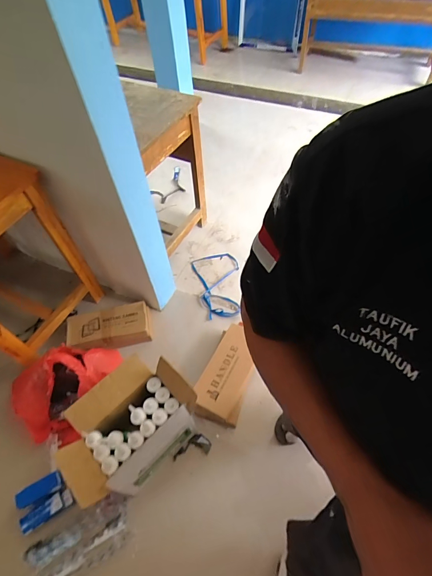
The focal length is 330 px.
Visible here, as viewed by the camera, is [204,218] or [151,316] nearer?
[151,316]

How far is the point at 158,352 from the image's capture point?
4.921 feet

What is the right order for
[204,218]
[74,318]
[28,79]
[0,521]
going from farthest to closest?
[204,218] → [74,318] → [0,521] → [28,79]

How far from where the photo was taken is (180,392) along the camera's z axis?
1.04 metres

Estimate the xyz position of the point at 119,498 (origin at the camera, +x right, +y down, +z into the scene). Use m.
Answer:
(-0.333, 0.727, 1.142)

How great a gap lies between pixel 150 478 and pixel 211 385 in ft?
1.24

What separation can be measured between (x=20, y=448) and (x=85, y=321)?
53.4 cm

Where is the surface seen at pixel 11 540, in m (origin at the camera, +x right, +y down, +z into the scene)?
(-0.704, 0.867, 1.136)

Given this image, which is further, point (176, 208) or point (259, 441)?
point (176, 208)

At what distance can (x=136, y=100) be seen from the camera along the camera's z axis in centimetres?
145.3

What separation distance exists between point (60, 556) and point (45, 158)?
1284 mm

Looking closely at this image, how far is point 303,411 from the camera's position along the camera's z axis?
1.248ft

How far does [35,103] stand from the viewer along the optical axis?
0.90 metres

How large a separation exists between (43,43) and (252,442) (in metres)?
1.38

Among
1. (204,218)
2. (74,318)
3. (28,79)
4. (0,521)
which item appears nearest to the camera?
(28,79)

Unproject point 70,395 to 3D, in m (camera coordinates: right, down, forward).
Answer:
(-0.587, 0.431, 1.330)

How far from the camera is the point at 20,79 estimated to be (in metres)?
0.85

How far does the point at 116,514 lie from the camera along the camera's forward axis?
1126mm

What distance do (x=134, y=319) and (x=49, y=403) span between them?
1.509 feet

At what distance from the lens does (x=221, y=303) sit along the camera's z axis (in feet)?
5.36

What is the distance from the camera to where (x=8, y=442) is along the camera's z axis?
1256 mm

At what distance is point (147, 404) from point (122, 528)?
0.41 m

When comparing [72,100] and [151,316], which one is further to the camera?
[151,316]
